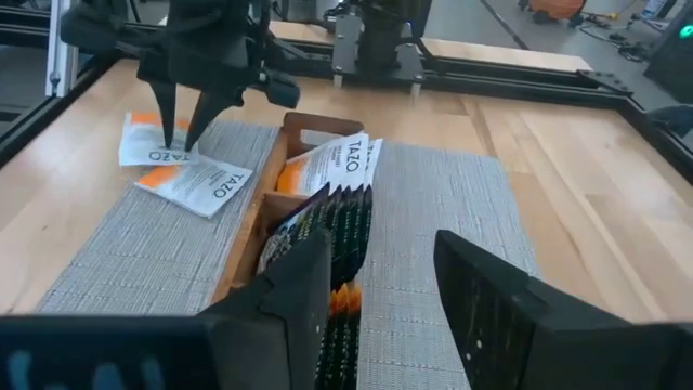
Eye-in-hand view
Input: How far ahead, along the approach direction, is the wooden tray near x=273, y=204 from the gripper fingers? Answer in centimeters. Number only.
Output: 14.8
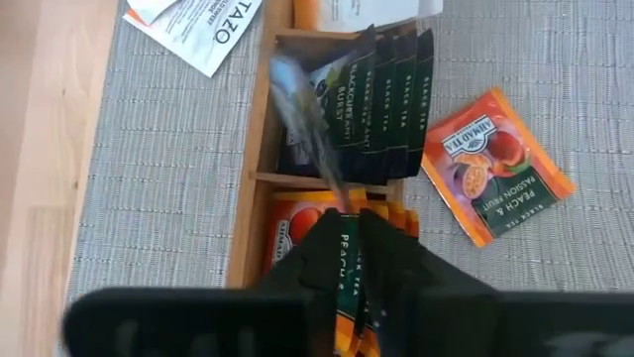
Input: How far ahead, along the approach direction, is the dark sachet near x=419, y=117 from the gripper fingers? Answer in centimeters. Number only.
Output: 4.3
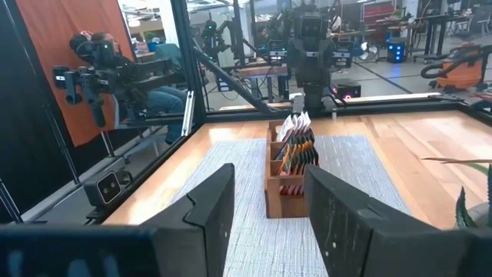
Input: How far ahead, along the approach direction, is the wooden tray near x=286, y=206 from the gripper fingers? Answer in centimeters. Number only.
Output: 19.4
